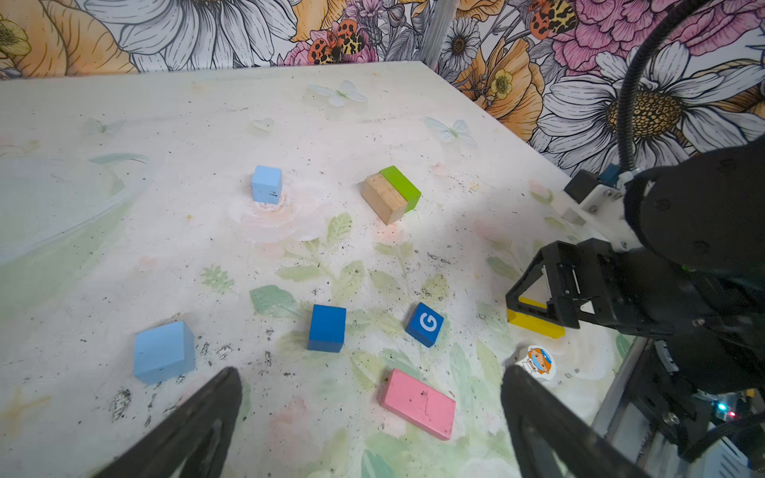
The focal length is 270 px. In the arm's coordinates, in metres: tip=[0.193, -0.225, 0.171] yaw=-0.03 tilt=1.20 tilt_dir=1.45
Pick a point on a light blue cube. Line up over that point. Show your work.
Light blue cube: at (163, 359)
Spot straight below the gripper: (324, 440)
Gap right in the image ≈ -0.122 m
Gap up in the image ≈ 0.040 m
Image right, in the arm's axes = (cos(yaw), sin(yaw)) = (cos(-0.03), sin(-0.03)) = (1.000, -0.030)
Image up, in the arm's axes = (-sin(yaw), cos(yaw)) = (0.030, 1.000)
Move = gap right · image right + gap up · image up = -0.122 · (1.000, -0.030) + 0.040 · (0.030, 1.000) = (-0.121, 0.044) m
Target = tip + move = (0.193, -0.225) + (-0.121, 0.044) = (0.072, -0.181) m
Length of the move = √((-0.121)² + 0.044²) = 0.129 m
Lined up already (within 0.02 m)? 0.129 ≥ 0.02, so no
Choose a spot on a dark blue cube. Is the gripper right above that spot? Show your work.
Dark blue cube: at (328, 319)
Spot straight below the gripper: (324, 440)
Gap right in the image ≈ -0.008 m
Gap up in the image ≈ 0.078 m
Image right, in the arm's axes = (cos(yaw), sin(yaw)) = (cos(-0.03), sin(-0.03)) = (1.000, -0.030)
Image up, in the arm's axes = (-sin(yaw), cos(yaw)) = (0.030, 1.000)
Move = gap right · image right + gap up · image up = -0.008 · (1.000, -0.030) + 0.078 · (0.030, 1.000) = (-0.006, 0.078) m
Target = tip + move = (0.193, -0.225) + (-0.006, 0.078) = (0.187, -0.147) m
Length of the move = √((-0.006)² + 0.078²) = 0.078 m
Lined up (within 0.02 m)? 0.078 ≥ 0.02, so no
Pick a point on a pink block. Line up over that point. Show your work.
Pink block: at (412, 400)
Spot straight below the gripper: (324, 440)
Gap right in the image ≈ 0.071 m
Gap up in the image ≈ 0.024 m
Image right, in the arm's axes = (cos(yaw), sin(yaw)) = (cos(-0.03), sin(-0.03)) = (1.000, -0.030)
Image up, in the arm's axes = (-sin(yaw), cos(yaw)) = (0.030, 1.000)
Move = gap right · image right + gap up · image up = 0.071 · (1.000, -0.030) + 0.024 · (0.030, 1.000) = (0.072, 0.022) m
Target = tip + move = (0.193, -0.225) + (0.072, 0.022) = (0.265, -0.203) m
Length of the move = √(0.072² + 0.022²) = 0.075 m
Lined up already (within 0.02 m)? 0.075 ≥ 0.02, so no
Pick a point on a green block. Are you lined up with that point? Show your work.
Green block: at (410, 193)
Spot straight below the gripper: (324, 440)
Gap right in the image ≈ 0.086 m
Gap up in the image ≈ 0.251 m
Image right, in the arm's axes = (cos(yaw), sin(yaw)) = (cos(-0.03), sin(-0.03)) = (1.000, -0.030)
Image up, in the arm's axes = (-sin(yaw), cos(yaw)) = (0.030, 1.000)
Move = gap right · image right + gap up · image up = 0.086 · (1.000, -0.030) + 0.251 · (0.030, 1.000) = (0.094, 0.248) m
Target = tip + move = (0.193, -0.225) + (0.094, 0.248) = (0.287, 0.023) m
Length of the move = √(0.094² + 0.248²) = 0.265 m
Lined up (within 0.02 m)? 0.265 ≥ 0.02, so no
